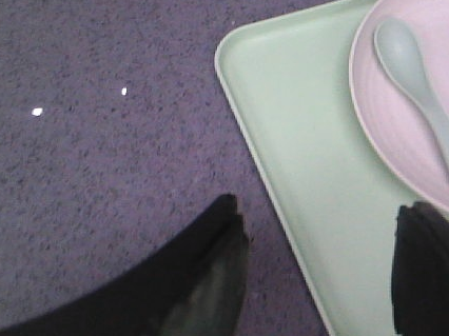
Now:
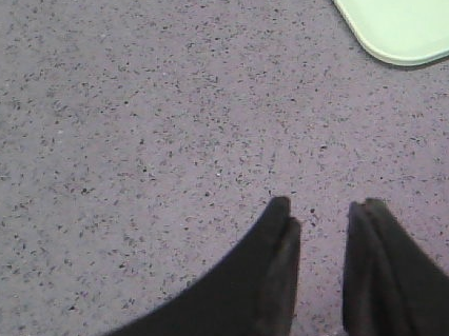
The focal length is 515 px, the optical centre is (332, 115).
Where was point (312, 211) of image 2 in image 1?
out of view
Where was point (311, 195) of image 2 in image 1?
out of view
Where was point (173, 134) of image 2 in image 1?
out of view
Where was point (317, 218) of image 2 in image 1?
out of view
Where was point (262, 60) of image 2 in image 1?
out of view
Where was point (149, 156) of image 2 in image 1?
out of view
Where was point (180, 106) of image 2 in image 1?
out of view
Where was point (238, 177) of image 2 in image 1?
out of view
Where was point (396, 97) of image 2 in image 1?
out of view
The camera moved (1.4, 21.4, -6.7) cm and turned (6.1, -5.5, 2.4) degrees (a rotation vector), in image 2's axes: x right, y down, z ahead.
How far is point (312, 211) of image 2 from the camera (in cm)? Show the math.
Match in image 1: out of view, so can't triangulate
Estimated depth ≈ 28.9 cm
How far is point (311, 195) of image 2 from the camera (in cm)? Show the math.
Match in image 1: out of view, so can't triangulate
Estimated depth ≈ 29.4 cm
